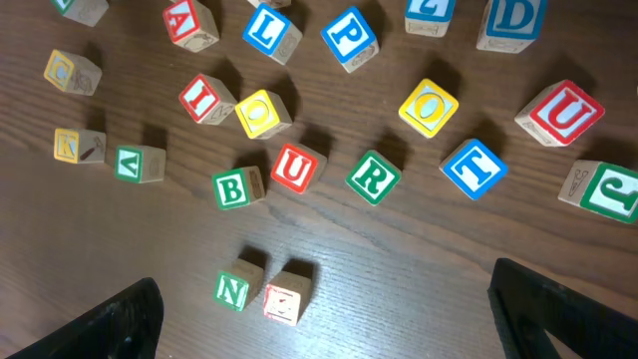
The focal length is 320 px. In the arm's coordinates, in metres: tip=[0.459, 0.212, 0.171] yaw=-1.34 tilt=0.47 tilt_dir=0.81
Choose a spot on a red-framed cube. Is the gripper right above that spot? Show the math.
Red-framed cube: at (300, 165)
Spot straight below the gripper: (374, 213)
Offset right in the image ≈ -0.052 m
Offset up in the image ≈ 0.039 m
Image right, in the arm's axes = (cos(yaw), sin(yaw)) = (cos(-1.34), sin(-1.34)) = (0.229, -0.973)
Image up, in the arm's axes = (-sin(yaw), cos(yaw)) = (0.973, 0.229)
Move = offset right × image right + offset up × image up = -0.052 × (0.229, -0.973) + 0.039 × (0.973, 0.229) = (0.026, 0.060) m
New position = tip + move = (0.459, 0.212) + (0.026, 0.060) = (0.485, 0.272) m
Distance to move = √(0.026² + 0.060²) = 0.065 m
Lined up (within 0.02 m)? 0.065 ≥ 0.02, so no
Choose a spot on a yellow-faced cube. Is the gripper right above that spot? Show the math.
Yellow-faced cube: at (81, 144)
Spot straight below the gripper: (374, 213)
Offset right in the image ≈ -0.274 m
Offset up in the image ≈ 0.056 m
Image right, in the arm's axes = (cos(yaw), sin(yaw)) = (cos(-1.34), sin(-1.34)) = (0.229, -0.973)
Image up, in the arm's axes = (-sin(yaw), cos(yaw)) = (0.973, 0.229)
Move = offset right × image right + offset up × image up = -0.274 × (0.229, -0.973) + 0.056 × (0.973, 0.229) = (-0.008, 0.279) m
New position = tip + move = (0.459, 0.212) + (-0.008, 0.279) = (0.451, 0.491) m
Distance to move = √((-0.008)² + 0.279²) = 0.279 m
Lined up (within 0.02 m)? 0.279 ≥ 0.02, so no
